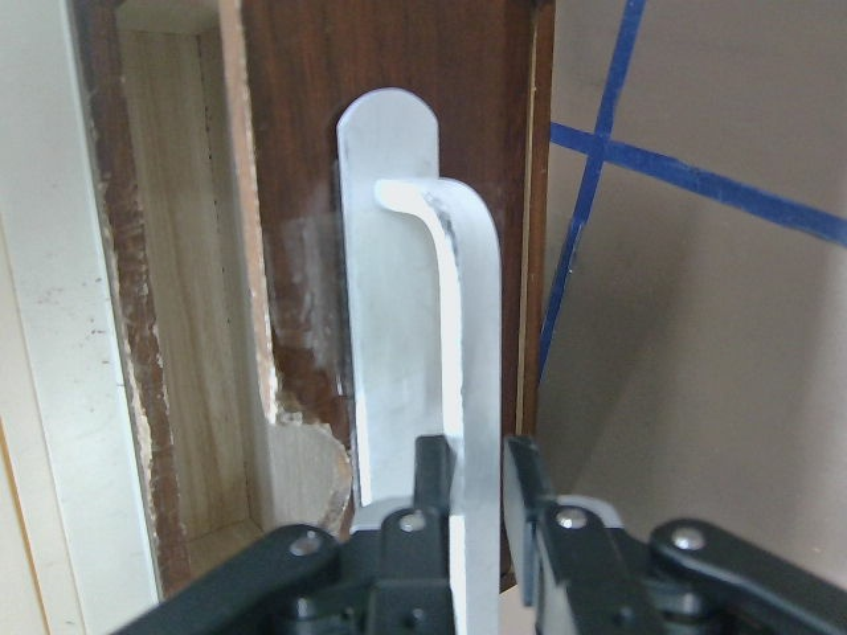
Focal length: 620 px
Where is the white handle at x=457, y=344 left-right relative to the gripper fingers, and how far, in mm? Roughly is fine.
left by 6
